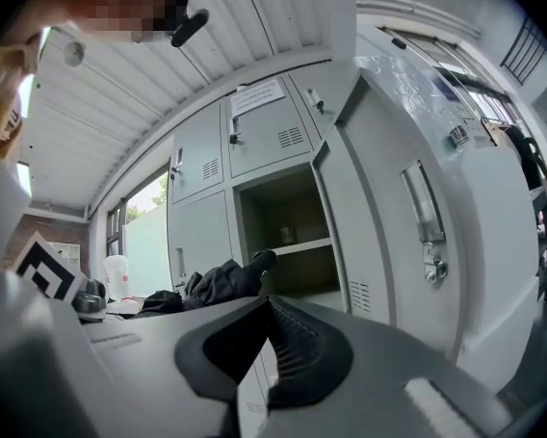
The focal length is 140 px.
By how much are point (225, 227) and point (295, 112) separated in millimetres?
423

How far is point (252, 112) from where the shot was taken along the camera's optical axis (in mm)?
459

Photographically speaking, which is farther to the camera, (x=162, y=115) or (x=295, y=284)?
(x=162, y=115)

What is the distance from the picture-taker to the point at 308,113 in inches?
15.47

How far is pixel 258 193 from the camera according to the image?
1.644 feet

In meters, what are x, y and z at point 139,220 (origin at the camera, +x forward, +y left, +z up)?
(1.857, 2.196, -0.010)

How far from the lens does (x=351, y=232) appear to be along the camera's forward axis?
26.9 centimetres

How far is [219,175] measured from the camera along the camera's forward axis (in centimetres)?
45.1

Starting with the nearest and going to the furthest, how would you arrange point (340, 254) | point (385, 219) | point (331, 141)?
1. point (385, 219)
2. point (331, 141)
3. point (340, 254)

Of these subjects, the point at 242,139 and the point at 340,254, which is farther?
the point at 242,139

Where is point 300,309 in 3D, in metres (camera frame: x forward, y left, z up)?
(0.079, -0.017, -0.055)

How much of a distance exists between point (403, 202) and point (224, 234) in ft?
1.332

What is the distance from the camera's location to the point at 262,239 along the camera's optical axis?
1.901 ft

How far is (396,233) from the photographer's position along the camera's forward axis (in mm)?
166

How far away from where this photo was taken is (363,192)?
0.205m

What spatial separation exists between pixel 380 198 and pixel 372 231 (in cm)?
5.0

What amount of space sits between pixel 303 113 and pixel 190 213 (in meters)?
0.500

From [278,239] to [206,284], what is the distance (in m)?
0.575

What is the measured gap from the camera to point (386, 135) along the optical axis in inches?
5.86

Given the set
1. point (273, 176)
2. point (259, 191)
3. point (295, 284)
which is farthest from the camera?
point (295, 284)

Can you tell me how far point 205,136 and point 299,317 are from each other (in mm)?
655

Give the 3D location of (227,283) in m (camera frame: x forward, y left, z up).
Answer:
(0.179, 0.061, -0.086)

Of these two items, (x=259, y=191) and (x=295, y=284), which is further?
(x=295, y=284)
